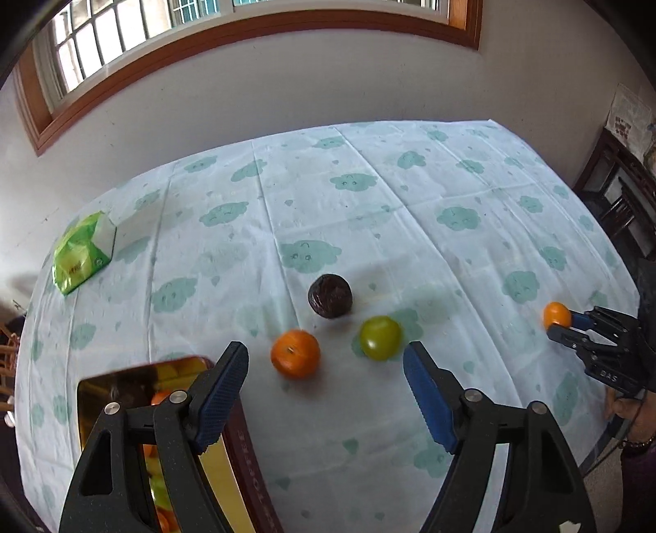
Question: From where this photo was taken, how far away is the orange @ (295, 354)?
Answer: roughly 18.3 centimeters

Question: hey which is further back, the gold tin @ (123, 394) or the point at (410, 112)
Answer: the point at (410, 112)

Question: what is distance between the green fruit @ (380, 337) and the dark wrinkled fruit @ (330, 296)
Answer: roughly 5.6 centimeters

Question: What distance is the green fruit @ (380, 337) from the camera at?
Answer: roughly 18.7 centimeters

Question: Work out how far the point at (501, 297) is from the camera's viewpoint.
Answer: roughly 22.9 centimeters

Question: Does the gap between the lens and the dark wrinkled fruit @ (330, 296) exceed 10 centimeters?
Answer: yes

